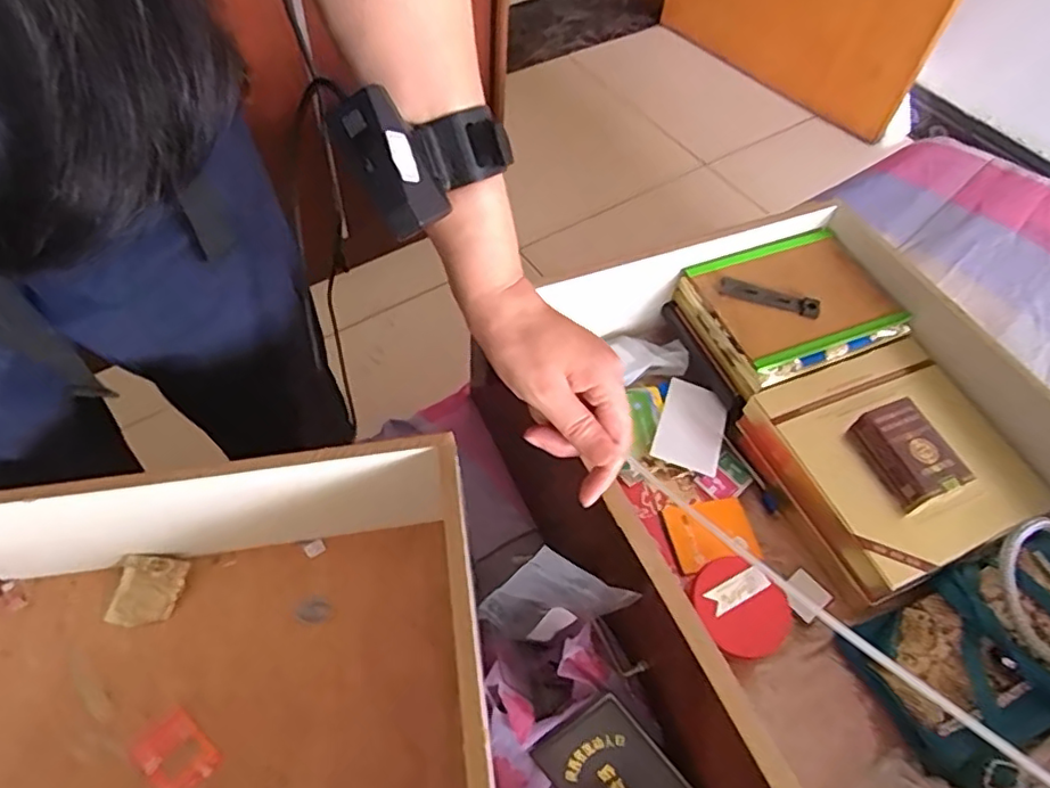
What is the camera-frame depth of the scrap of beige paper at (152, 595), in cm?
53.9
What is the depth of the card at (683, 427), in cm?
63.0
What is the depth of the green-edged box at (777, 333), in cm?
65.8
